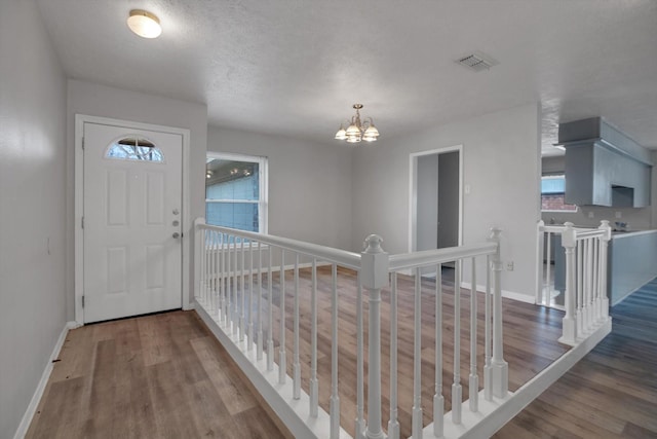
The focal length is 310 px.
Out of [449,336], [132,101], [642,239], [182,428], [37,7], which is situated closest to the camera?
[182,428]

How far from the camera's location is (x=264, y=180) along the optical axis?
17.0 feet

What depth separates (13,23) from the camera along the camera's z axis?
1507 mm

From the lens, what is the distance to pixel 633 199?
5434mm

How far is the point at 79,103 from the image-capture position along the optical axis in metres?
2.91

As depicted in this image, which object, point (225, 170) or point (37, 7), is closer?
point (37, 7)

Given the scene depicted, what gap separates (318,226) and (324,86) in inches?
119

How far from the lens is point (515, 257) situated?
3.69 metres

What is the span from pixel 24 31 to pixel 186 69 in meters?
1.15

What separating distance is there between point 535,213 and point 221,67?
3561 mm

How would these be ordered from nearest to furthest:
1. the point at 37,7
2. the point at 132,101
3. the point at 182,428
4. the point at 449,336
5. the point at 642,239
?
1. the point at 182,428
2. the point at 37,7
3. the point at 449,336
4. the point at 132,101
5. the point at 642,239

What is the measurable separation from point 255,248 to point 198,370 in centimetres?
271

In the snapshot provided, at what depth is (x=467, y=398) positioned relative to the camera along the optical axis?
1.78 metres

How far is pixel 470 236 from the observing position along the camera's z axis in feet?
13.8

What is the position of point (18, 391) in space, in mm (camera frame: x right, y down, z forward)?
(-1529, 847, 1549)

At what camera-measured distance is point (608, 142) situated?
4.34 meters

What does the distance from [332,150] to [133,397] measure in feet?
15.8

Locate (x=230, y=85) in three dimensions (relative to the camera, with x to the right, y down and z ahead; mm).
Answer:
(-960, -1306, 3068)

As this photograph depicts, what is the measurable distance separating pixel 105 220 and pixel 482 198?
4.26 meters

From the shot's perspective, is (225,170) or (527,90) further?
(225,170)

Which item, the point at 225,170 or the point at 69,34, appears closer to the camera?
the point at 69,34

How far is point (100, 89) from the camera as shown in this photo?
9.83 feet

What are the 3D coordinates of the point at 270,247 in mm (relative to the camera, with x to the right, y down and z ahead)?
(-346, 166, 1872)
